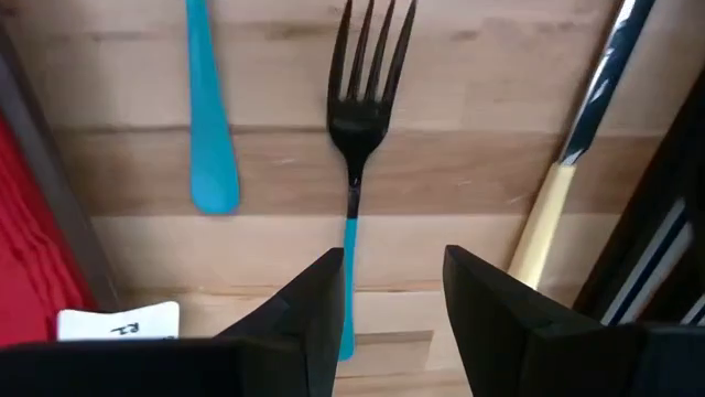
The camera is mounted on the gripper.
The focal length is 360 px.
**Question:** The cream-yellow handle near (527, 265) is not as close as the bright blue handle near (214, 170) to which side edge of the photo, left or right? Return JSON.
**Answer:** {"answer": "left"}

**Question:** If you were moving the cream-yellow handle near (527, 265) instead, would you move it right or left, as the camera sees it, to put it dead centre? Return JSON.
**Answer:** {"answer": "left"}

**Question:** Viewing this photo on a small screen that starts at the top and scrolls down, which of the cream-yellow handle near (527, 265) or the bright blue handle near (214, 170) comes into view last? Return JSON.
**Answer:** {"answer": "the cream-yellow handle"}

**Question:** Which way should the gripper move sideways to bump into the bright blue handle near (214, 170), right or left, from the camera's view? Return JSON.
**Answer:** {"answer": "left"}

